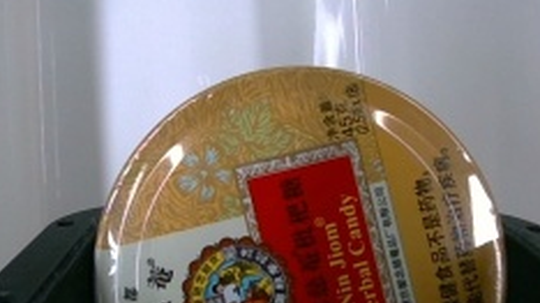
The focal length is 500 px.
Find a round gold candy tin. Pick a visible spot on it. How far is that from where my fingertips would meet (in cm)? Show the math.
Where the fingertips would meet: pixel (280, 239), depth ≈ 11.2 cm
Round gold candy tin: pixel (301, 255), depth ≈ 6.8 cm
Forward = object depth − fingertip depth = 6.8 − 11.2 = -4.4 cm
Right of the fingertips ≈ -0.1 cm
Down from the fingertips ≈ -0.1 cm
Total distance = √(forward² + right² + down²) = √((-4.4)² + (-0.1)² + (-0.1)²) = 4.4 cm
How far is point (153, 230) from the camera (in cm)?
6.8
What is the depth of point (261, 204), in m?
0.068
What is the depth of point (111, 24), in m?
0.235
